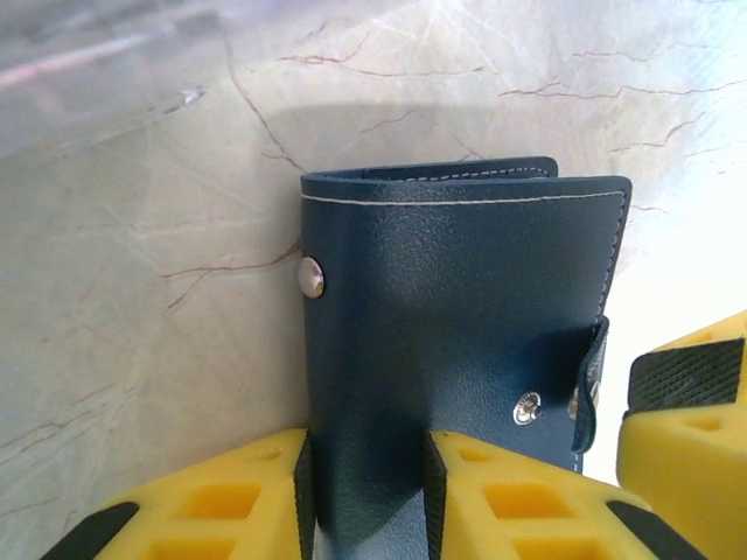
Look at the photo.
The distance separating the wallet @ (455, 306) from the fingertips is 36 millimetres.
